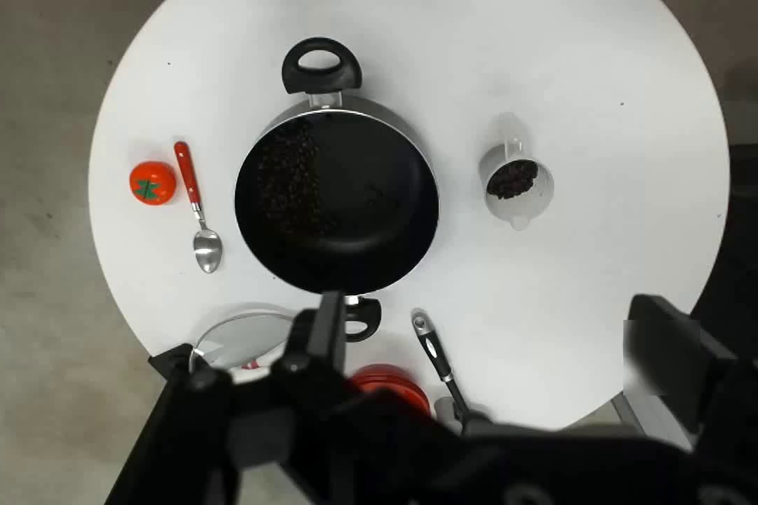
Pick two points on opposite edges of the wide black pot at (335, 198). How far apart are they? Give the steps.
Real size ≈ 24.5 cm
Edge pixels: (258, 141), (438, 213)
Size in pixels = √((438 − 258)² + (213 − 141)²) = 194 px
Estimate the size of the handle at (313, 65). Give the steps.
Real size ≈ 8.0 cm
Edge pixels: (282, 65), (359, 65)
Size in pixels = 359 − 282 = 77 px
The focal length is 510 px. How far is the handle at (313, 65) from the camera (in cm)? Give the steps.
Depth = focal length × real size ÷ size in pixels = 510 × 8.0 ÷ 77 = 53.0 cm
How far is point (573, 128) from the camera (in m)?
0.66
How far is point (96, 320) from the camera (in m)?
1.81
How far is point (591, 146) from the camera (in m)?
0.68
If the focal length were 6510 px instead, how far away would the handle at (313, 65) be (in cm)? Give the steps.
Depth = focal length × real size ÷ size in pixels = 6510 × 8.0 ÷ 77 = 676.4 cm
